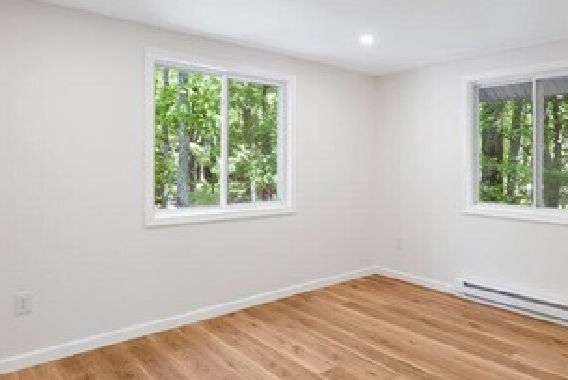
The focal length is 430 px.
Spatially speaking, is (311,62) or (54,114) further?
(311,62)

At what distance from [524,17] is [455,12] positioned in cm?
53

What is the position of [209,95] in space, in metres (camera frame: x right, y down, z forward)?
(-0.61, -0.87, 4.07)

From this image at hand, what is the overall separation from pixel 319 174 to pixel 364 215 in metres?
0.82

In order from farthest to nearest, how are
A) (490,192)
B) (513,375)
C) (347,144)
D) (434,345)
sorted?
(347,144)
(490,192)
(434,345)
(513,375)

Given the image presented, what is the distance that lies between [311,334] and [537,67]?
291 cm

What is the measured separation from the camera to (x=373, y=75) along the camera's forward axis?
16.1ft

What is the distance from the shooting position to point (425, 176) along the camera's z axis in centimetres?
441

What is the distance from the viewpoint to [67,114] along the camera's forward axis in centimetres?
331

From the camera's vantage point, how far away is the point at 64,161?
10.9 feet

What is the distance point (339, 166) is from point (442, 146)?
1133 mm

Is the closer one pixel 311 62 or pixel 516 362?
pixel 516 362

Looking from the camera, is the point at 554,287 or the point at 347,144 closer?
the point at 554,287

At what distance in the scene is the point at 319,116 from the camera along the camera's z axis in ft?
14.9

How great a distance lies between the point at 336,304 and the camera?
408 cm

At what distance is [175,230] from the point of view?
3.78m

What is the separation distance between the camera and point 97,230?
3456 millimetres

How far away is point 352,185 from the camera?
4.84 metres

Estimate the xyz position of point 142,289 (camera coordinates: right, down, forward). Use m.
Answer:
(-1.01, 0.74, 3.65)

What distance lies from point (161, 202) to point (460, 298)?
113 inches

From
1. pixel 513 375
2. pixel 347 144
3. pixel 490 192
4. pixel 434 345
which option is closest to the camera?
pixel 513 375

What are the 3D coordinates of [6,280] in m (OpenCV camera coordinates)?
(-1.67, 0.54, 3.16)

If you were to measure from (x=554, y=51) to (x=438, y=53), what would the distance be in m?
1.02
